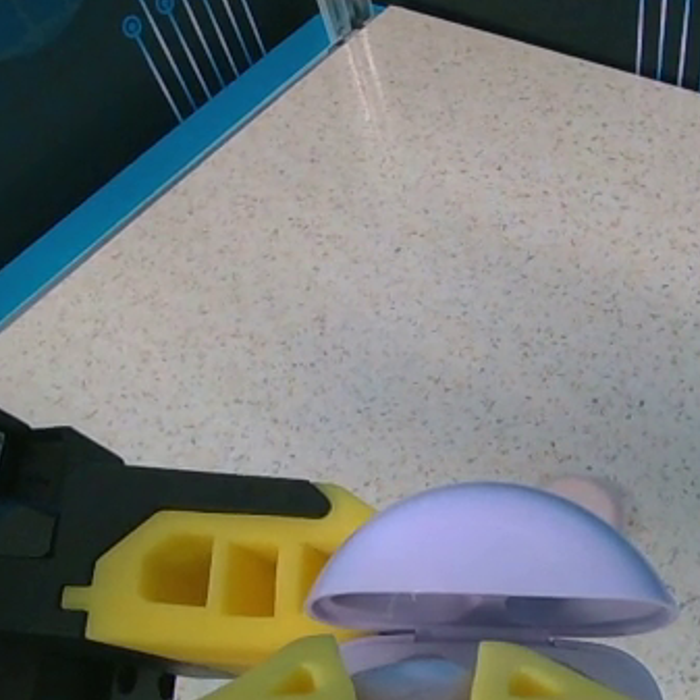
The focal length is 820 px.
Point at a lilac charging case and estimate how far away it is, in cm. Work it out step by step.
Location: (460, 566)
Edge pixels: (324, 567), (675, 606)
Size in pixels = √((675 - 324)² + (606 - 567)²) = 353 px
Actual size ≈ 4.4 cm
Depth = focal length · actual size / size in pixels = 820 · 4.4 / 353 = 10.2 cm
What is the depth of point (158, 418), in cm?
54.2
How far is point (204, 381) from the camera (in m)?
0.553
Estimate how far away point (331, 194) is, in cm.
63.6
